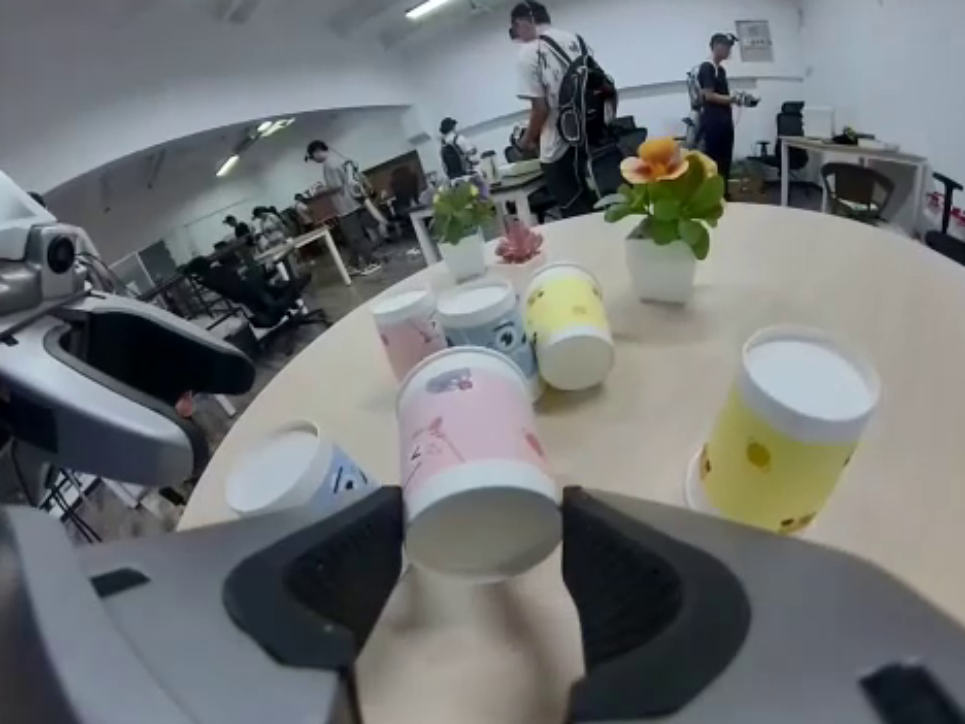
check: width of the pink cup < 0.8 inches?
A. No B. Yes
A.
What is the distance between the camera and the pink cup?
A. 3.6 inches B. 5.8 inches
A.
